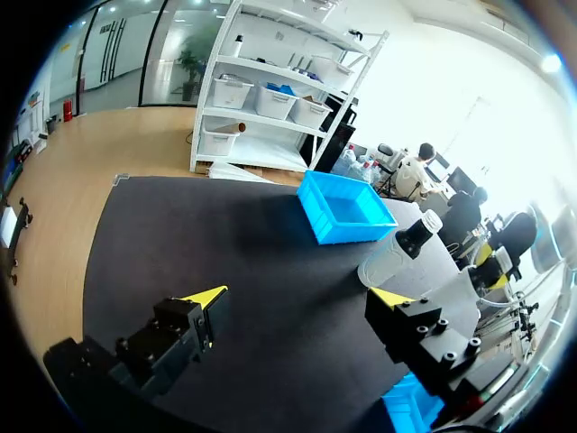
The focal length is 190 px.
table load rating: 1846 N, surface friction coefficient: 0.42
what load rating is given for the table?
1846 N
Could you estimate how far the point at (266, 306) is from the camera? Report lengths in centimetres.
Roughly 26.5 centimeters.
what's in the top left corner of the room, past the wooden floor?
Those are glass doors with dark frames.
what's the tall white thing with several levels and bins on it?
a shelving rack
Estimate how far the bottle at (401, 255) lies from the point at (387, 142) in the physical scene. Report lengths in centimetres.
They're about 251.5 centimeters apart.
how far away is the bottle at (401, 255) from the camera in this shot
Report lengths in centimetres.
Approximately 29.7 centimeters.
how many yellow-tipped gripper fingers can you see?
two
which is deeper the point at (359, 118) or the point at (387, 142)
That's the point at (387, 142).
